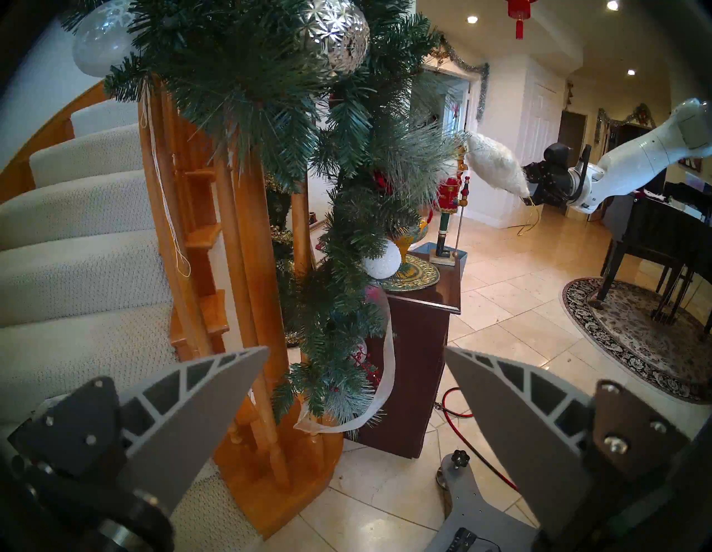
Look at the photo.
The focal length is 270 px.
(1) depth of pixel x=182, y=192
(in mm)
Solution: 818
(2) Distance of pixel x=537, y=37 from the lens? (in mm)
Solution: 2231
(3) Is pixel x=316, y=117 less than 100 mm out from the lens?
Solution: no
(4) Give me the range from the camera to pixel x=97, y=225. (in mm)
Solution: 764
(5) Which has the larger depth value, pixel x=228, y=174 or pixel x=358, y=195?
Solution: pixel x=358, y=195
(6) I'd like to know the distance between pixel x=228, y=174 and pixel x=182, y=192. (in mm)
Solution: 656
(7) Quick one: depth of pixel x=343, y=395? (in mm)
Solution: 499
